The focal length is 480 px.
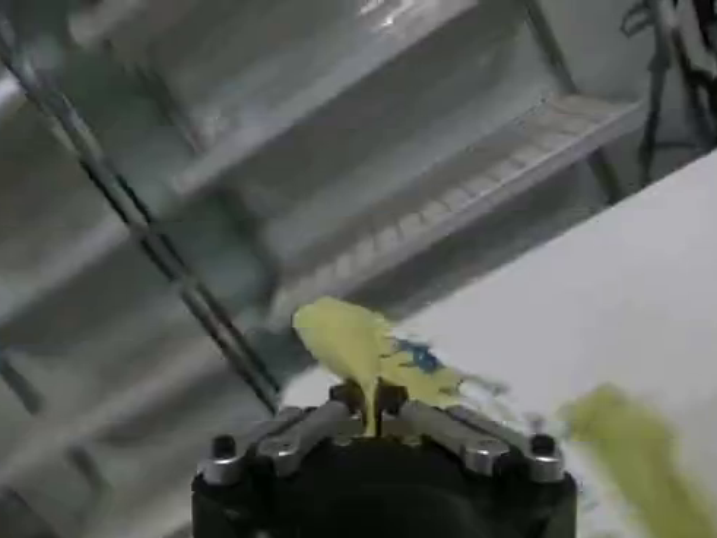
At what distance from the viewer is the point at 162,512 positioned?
4.496 ft

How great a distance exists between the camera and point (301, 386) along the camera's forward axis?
613 mm

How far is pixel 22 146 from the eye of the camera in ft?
4.229

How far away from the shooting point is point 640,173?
1377 mm

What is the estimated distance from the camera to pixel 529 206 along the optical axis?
1.368 meters

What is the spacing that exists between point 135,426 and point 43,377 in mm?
332

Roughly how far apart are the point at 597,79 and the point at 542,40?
171 mm

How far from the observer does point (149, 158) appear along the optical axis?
1.294m

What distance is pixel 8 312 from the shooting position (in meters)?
1.065

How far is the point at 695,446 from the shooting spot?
0.963 ft

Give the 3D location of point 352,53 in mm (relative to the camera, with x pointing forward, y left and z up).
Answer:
(1247, 17, 555)

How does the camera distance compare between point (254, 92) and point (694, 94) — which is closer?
point (694, 94)

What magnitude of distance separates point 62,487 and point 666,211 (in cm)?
201.2

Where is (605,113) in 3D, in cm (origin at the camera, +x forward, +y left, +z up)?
(101.9, -51.0, 32.2)

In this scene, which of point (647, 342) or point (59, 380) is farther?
point (59, 380)

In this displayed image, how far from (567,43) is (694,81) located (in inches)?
17.55
